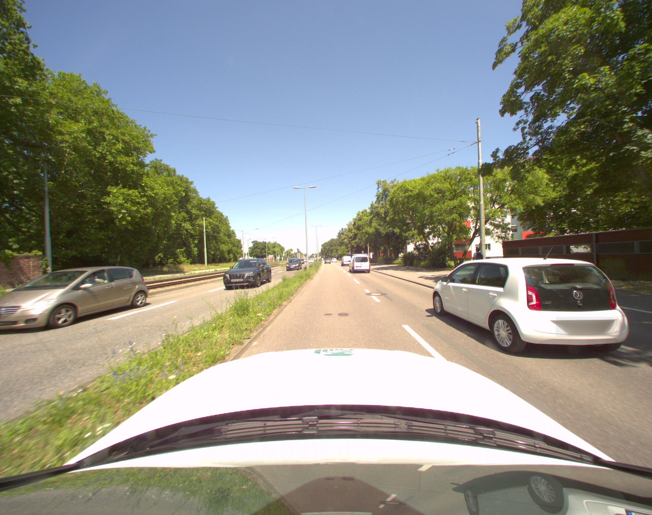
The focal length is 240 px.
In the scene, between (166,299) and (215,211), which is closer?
(166,299)

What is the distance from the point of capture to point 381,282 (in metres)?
14.3

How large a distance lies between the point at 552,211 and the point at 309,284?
93.1 feet

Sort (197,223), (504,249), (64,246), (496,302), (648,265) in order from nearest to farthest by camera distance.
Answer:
(496,302)
(648,265)
(504,249)
(64,246)
(197,223)

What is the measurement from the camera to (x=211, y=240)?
53.8 m

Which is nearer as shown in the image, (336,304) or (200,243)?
(336,304)

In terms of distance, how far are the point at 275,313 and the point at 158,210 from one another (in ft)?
96.6

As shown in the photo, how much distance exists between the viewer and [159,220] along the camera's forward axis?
2801cm

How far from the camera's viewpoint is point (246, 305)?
234 inches

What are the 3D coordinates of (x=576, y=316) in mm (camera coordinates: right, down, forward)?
(3120, 750, 3089)

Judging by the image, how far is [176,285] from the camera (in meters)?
16.6

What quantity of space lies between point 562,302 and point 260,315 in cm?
532

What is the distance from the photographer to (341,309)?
7088mm

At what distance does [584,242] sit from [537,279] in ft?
44.5

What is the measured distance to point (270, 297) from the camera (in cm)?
834

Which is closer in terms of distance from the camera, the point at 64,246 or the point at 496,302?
the point at 496,302

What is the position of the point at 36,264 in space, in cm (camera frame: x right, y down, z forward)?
(-2200, 59, 1828)

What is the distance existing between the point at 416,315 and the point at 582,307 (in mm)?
3479

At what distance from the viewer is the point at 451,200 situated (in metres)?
20.3

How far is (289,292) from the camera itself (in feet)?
31.5

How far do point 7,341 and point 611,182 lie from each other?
1946 centimetres

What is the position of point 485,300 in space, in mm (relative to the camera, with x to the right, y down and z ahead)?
(2747, 783, 4328)

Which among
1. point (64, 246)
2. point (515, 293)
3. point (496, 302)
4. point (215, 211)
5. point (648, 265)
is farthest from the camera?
point (215, 211)
